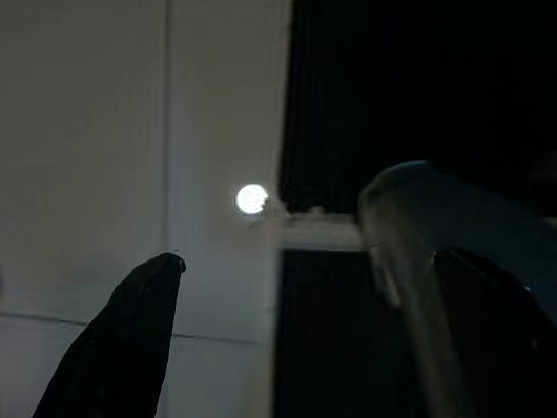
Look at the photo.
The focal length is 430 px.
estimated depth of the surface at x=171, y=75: 0.620 m
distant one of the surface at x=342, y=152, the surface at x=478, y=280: the surface at x=342, y=152
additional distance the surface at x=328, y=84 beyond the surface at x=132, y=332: 0.524 m
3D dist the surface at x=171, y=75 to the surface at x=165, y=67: 0.014 m
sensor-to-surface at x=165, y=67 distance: 0.617 m
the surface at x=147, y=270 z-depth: 0.095 m
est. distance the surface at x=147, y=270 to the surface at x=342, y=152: 0.542 m
